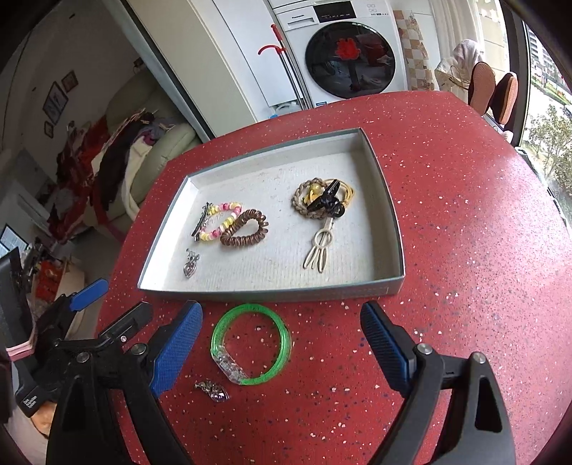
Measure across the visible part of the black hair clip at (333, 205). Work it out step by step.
Actual size ≈ 2.9 cm
Edge pixels: (321, 194), (342, 214)
Size in pixels = √((342 - 321)² + (214 - 194)²) = 29 px
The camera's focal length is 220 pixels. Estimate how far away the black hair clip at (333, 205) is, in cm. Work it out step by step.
Distance = focal length × actual size / size in pixels = 220 × 2.9 / 29 = 22.0 cm
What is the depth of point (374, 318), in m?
0.093
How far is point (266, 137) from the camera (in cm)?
38.7
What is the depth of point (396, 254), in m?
0.157
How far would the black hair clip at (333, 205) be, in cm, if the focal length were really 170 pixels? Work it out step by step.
Distance = focal length × actual size / size in pixels = 170 × 2.9 / 29 = 17.0 cm
